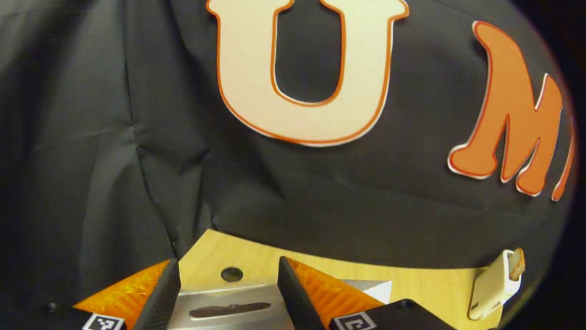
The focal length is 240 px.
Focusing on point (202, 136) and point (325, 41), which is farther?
point (202, 136)

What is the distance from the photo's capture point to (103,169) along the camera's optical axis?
388 mm

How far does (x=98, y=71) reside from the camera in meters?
0.325

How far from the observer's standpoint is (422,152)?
0.931 feet

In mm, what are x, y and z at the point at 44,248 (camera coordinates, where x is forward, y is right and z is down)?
(258, -538, 232)

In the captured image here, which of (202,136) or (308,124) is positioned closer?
(308,124)

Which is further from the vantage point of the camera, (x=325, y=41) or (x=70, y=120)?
(x=70, y=120)

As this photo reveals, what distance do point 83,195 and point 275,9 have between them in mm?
565

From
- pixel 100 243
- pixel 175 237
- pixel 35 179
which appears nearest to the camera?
pixel 35 179

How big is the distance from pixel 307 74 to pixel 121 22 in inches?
17.80

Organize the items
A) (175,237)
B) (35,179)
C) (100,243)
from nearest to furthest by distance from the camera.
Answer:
(35,179), (100,243), (175,237)

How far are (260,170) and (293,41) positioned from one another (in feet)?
0.780

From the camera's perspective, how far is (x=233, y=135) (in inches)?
15.14

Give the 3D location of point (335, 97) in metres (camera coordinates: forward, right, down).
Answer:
(0.284, 0.058, -0.096)

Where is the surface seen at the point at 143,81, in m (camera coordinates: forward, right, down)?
(0.387, -0.305, -0.209)

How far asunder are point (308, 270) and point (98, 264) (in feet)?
2.003

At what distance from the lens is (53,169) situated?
11.04 inches

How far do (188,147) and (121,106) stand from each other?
0.648 ft

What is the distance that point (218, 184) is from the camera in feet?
1.495

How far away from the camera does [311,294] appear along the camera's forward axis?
10.3cm

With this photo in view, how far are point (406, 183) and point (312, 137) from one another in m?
0.160

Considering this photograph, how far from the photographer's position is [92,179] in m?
0.370

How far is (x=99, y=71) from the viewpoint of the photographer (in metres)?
0.329
